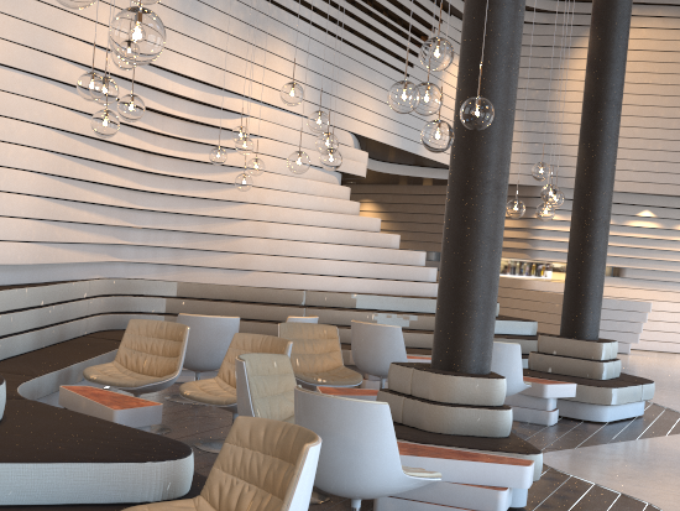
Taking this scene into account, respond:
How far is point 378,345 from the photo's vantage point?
9.81 metres

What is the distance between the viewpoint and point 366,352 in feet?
32.4

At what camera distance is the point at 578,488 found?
716 centimetres

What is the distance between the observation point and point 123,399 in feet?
22.0

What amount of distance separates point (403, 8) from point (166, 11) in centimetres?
672

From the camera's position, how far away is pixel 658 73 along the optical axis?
1857 cm

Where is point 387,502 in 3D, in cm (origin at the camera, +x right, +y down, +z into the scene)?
(25, 132, 579)

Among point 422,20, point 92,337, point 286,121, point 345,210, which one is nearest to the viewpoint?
point 92,337

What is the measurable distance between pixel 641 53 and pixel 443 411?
13.5 metres

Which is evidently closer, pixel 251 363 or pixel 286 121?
pixel 251 363

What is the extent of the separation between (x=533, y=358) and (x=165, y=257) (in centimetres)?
389

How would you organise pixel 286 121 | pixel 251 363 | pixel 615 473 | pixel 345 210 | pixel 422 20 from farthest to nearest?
pixel 422 20, pixel 345 210, pixel 286 121, pixel 615 473, pixel 251 363

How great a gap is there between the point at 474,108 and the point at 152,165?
5.54 meters

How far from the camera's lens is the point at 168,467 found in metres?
4.20

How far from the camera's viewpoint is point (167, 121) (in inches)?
406

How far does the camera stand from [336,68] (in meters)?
13.5

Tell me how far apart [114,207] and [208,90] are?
1494 mm

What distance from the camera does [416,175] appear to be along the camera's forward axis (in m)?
18.9

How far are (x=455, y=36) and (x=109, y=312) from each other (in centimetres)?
914

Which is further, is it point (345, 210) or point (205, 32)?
point (345, 210)

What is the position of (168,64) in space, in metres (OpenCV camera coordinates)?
(-1.55, -1.72, 9.82)

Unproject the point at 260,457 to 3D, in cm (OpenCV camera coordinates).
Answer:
(-30, 76, 406)

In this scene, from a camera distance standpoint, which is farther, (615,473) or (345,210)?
(345,210)
